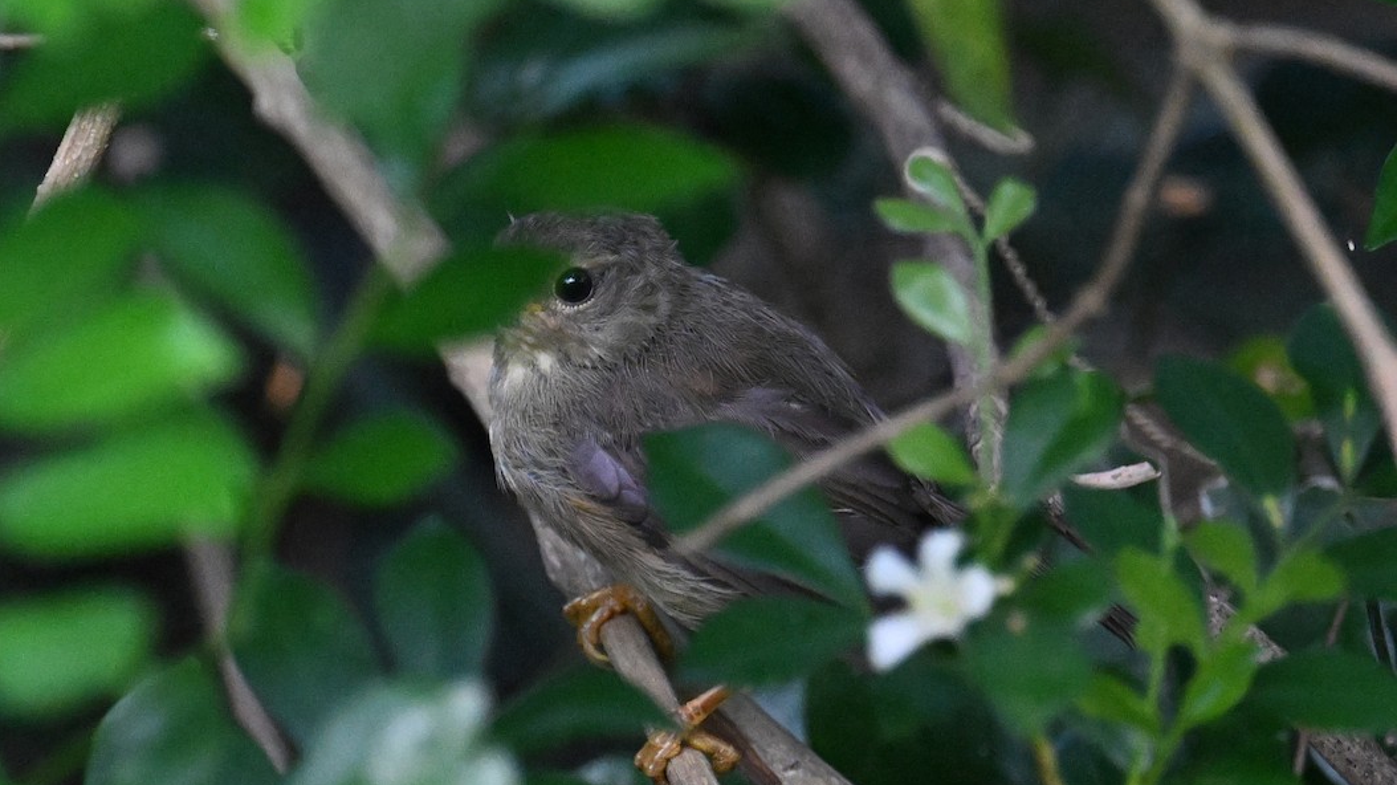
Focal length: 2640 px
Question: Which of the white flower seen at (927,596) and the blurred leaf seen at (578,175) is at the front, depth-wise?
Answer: The blurred leaf

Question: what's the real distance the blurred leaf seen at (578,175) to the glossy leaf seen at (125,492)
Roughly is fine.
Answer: Approx. 9 centimetres

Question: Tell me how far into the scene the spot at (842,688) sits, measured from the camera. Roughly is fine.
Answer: Approx. 71 centimetres

